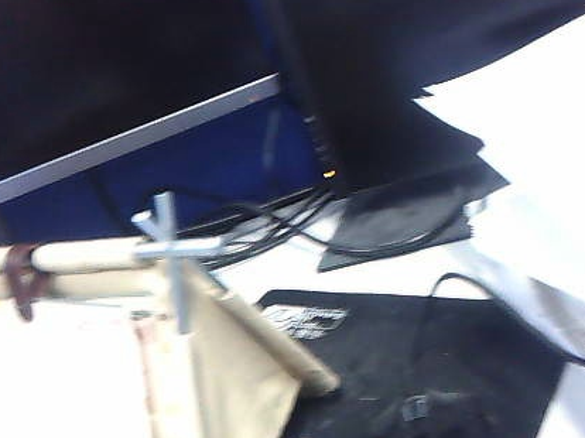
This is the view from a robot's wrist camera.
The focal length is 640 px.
the depth at the point at [171, 317]? 11.2 in
How far back is the point at [328, 421] relative to the point at [233, 356], as seen by the camera? 2.2 in
Estimate, in the real 3D scene, the distance from the point at [328, 421] to the desk calendar at [84, 385]. 5.3 in
